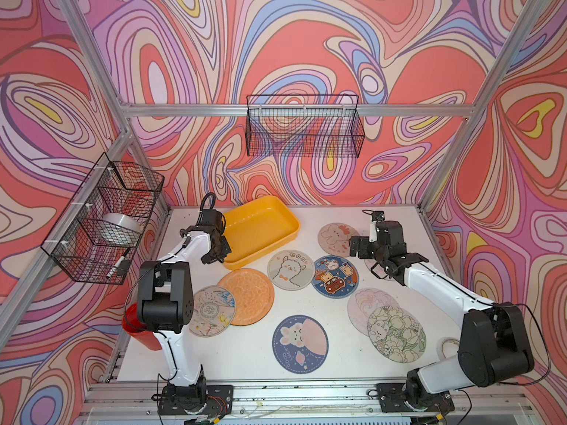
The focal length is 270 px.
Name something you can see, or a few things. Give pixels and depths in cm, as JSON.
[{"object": "white bear coaster", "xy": [288, 269], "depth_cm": 101.9}, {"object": "blue toast cartoon coaster", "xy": [334, 276], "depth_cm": 100.2}, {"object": "blue pink bunny coaster", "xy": [300, 343], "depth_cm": 85.1}, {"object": "green line-art coaster", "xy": [389, 327], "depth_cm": 87.9}, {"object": "pale pink cloud coaster", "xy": [362, 302], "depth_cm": 93.8}, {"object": "orange round coaster", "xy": [253, 294], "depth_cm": 95.0}]
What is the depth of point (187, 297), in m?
0.538
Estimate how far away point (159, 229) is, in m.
1.207
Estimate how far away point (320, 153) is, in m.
1.072
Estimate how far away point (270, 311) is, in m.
0.917
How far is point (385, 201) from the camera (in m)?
1.264
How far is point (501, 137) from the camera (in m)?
0.820
